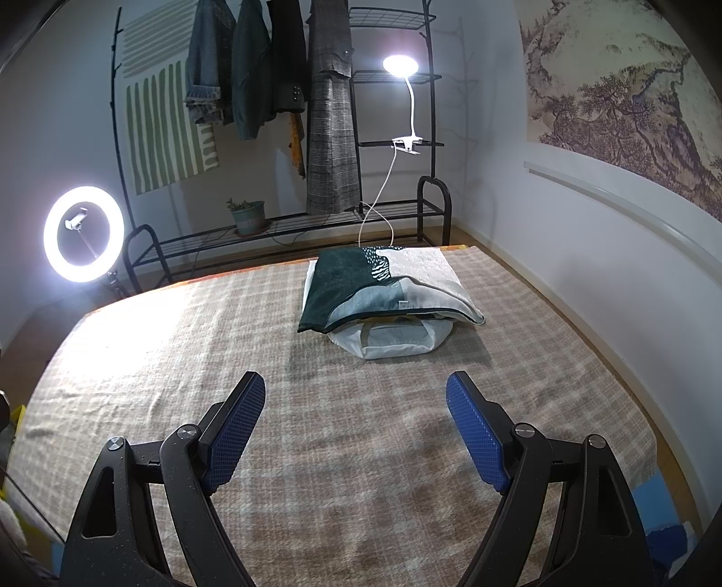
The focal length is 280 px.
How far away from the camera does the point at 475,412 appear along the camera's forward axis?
84 mm

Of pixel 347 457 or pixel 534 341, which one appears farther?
pixel 534 341

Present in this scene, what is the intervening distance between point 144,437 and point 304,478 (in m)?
0.230

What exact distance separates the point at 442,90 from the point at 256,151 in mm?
1091

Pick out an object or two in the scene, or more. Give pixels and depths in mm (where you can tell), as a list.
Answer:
- ring light (84, 234)
- small potted plant (247, 217): 1053 mm
- plaid coat (332, 136): 778 mm
- landscape painting (632, 90)
- blanket (352, 474): 237 mm
- white clip lamp (400, 66): 631 mm

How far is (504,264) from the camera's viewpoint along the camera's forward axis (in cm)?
123.9

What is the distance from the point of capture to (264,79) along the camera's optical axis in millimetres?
638

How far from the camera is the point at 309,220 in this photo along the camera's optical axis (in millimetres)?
1210

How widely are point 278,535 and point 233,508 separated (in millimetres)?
56

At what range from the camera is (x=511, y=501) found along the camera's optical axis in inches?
1.83

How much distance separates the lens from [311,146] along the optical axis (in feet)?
2.613

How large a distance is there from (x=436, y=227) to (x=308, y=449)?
1566 millimetres

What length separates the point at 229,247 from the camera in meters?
1.449

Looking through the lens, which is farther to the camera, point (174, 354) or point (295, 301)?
point (295, 301)

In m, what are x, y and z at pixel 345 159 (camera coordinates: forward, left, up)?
(0.889, 0.037, 0.506)

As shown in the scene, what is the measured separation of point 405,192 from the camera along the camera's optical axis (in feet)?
5.043

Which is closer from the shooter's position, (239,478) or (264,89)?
(239,478)

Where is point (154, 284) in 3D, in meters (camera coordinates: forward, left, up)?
(1.242, 1.111, 0.102)
